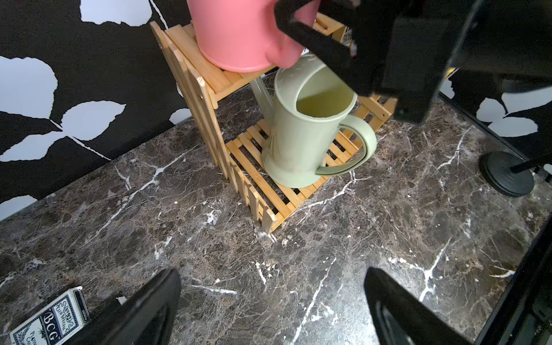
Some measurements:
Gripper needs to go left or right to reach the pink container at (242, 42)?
Looks like left.

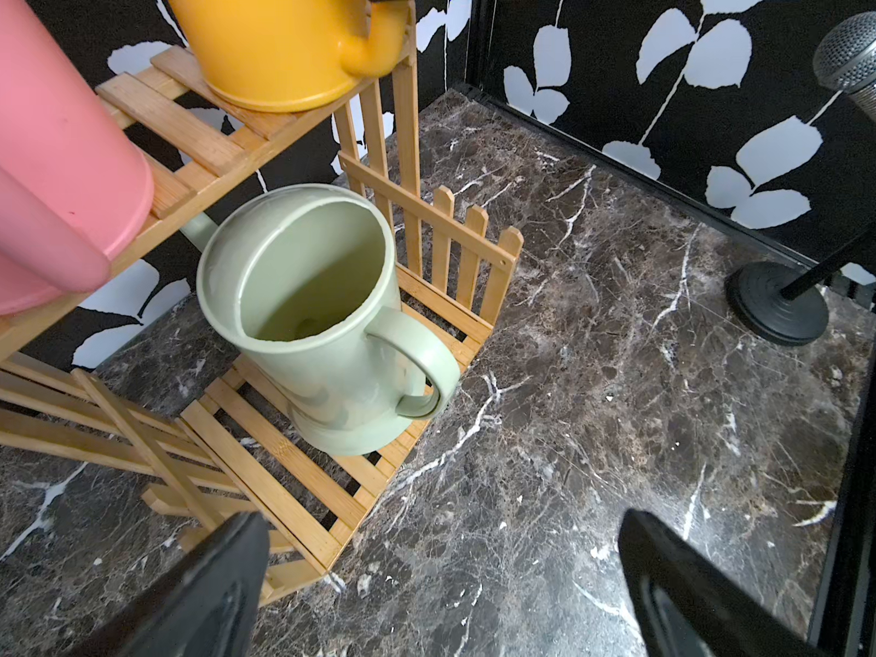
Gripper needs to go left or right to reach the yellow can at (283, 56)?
Looks like left.

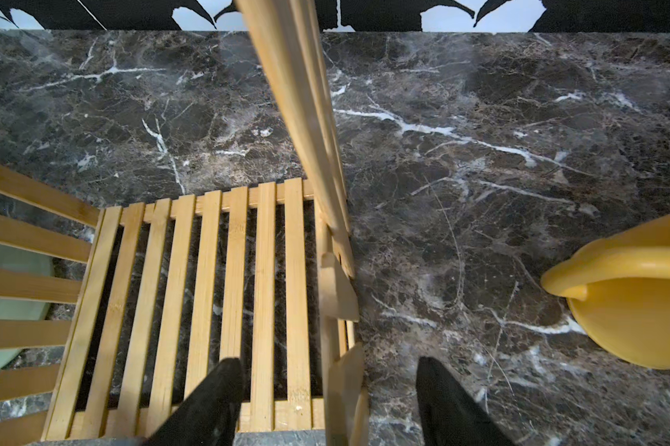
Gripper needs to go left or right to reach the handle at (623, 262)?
Looks like right.

